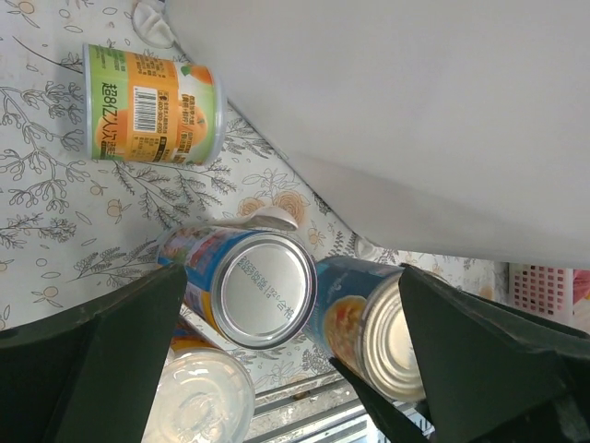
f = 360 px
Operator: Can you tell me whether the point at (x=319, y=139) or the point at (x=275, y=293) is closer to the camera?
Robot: the point at (x=275, y=293)
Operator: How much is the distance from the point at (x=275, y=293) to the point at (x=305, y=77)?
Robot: 15 cm
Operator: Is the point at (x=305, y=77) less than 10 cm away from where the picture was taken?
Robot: nope
